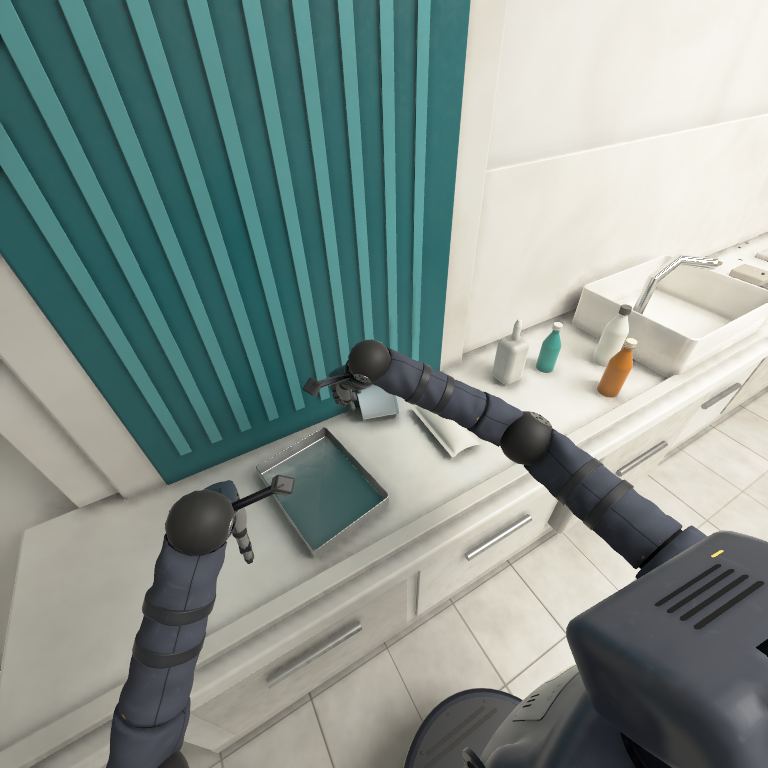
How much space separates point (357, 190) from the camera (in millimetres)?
819

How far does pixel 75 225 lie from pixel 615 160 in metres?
1.44

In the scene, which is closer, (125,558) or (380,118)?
(380,118)

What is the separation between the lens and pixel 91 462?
917mm

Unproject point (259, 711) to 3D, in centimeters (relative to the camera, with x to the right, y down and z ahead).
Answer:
(-39.8, 104.7, 122.6)

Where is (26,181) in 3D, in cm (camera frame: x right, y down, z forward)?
(-52.9, -30.0, 56.7)

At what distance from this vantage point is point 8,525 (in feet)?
3.25

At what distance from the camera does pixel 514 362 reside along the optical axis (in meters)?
1.20

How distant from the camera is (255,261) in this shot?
80.5 cm

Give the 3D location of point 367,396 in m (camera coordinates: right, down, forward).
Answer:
(-0.049, 0.037, 1.127)

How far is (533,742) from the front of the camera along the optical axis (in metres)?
0.38

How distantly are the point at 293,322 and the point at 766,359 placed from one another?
2421mm

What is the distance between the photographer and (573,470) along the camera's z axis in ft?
1.94

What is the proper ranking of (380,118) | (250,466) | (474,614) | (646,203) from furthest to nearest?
(474,614), (646,203), (250,466), (380,118)

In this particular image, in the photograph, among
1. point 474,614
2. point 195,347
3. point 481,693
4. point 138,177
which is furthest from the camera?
point 474,614

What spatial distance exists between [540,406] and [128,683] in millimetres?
1128

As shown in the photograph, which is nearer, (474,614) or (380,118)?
(380,118)

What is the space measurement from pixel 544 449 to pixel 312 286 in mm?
612

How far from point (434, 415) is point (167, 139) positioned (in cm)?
86.8

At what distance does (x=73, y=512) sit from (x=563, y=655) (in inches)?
67.58

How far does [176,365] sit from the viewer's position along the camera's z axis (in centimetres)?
84.3

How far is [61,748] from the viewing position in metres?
0.64

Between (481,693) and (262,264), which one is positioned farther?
(481,693)
